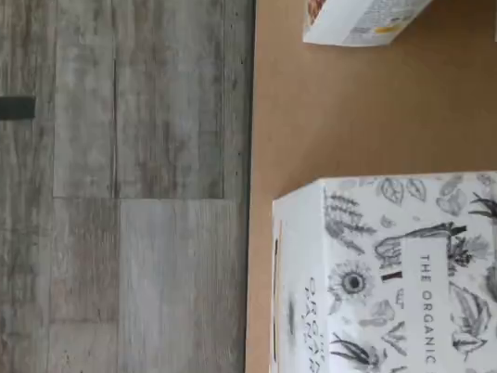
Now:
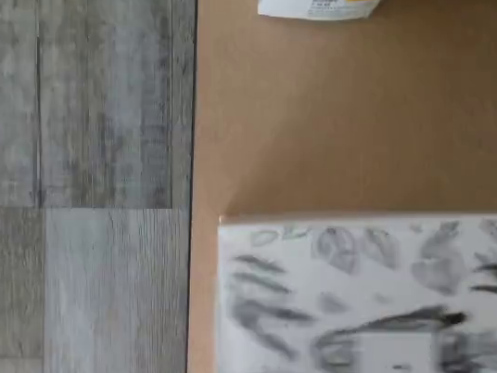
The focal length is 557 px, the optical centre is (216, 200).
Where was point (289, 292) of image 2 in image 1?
[362, 216]
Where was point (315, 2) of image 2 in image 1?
[351, 33]
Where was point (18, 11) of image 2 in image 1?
[98, 38]
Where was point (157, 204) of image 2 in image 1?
[211, 195]
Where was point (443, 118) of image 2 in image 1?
[449, 123]
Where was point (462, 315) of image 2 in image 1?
[464, 228]
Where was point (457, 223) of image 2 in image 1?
[462, 175]
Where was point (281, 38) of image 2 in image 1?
[320, 61]
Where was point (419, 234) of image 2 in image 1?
[440, 181]
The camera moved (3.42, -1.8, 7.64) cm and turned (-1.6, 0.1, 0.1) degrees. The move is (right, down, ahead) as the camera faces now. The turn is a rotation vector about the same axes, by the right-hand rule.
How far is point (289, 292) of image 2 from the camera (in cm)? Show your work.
Same point in image 1: (362, 216)
Lens distortion: small
Corrected for the turn = (362, 216) rotated by (1.6, -0.1, -0.1) degrees = (361, 200)
Parallax in y = 200 − 292 = -92 px
Pixels from centre = 200 − 200 = 0 px
Depth = (focal length × move down − pixels from centre × move ahead) / parallax = (557 × (-1.8) − 0 × 7.64) / (-92) = (-1002.6 − 0) / (-92) = -1002.6 / (-92) = 10.9 cm
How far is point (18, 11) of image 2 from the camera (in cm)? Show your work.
Same point in image 1: (98, 38)
Lens distortion: small
Corrected for the turn = (98, 38) rotated by (1.6, -0.1, -0.1) degrees = (96, 21)
Parallax in x = 96 − 18 = 78 px
Pixels from centre = 96 − 216 = -120 px
Depth = (focal length × move right − pixels from centre × move ahead) / parallax = (557 × 3.42 − (-120) × 7.64) / 78 = (1904.94 − (-916.8)) / 78 = 2821.74 / 78 = 36.2 cm
